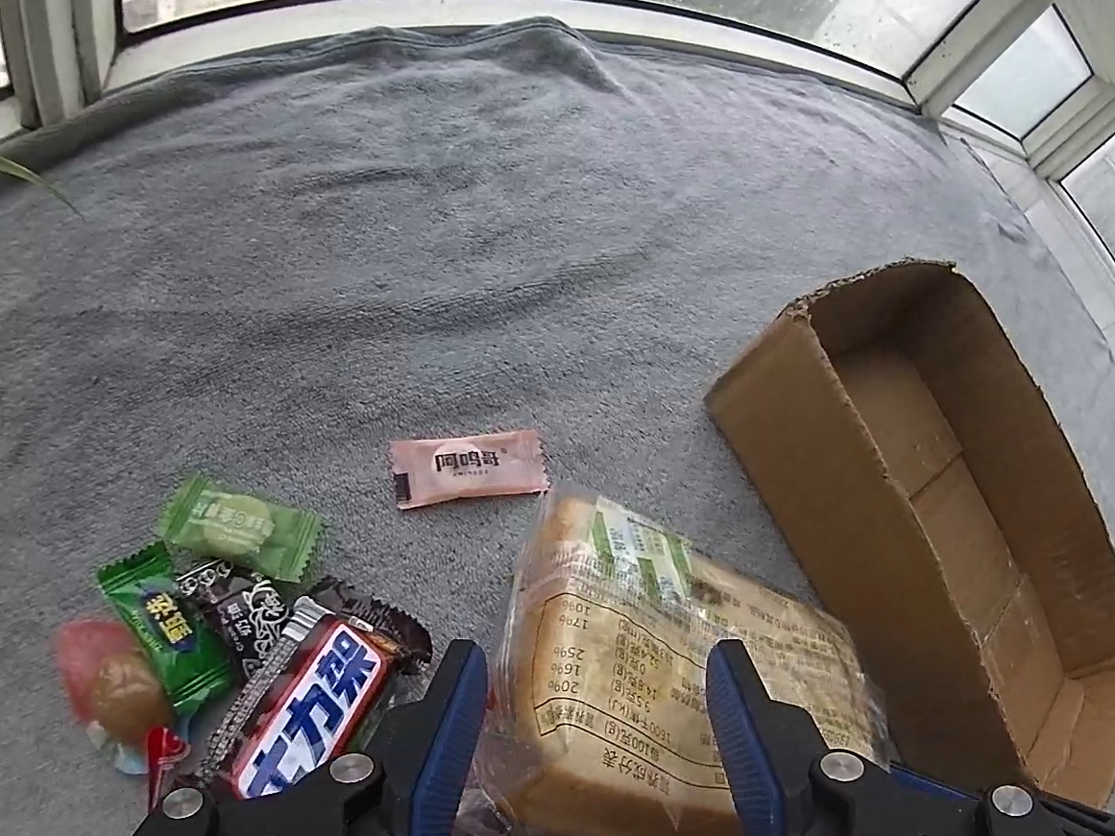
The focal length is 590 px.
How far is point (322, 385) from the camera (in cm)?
17.6
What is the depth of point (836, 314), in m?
0.218
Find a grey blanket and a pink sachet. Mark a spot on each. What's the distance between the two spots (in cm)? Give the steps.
Grey blanket: at (323, 251), depth ≈ 19.4 cm
Pink sachet: at (494, 465), depth ≈ 18.6 cm
Gap in the image plane ≈ 11.1 cm
Depth gap = 19.4 − 18.6 = 0.8 cm
Distance = √(gap in the image plane² + depth gap²) = √(11.1² + 0.8²) = 11.1 cm
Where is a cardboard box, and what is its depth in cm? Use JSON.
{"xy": [894, 434], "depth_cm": 26.9}
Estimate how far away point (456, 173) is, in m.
0.231
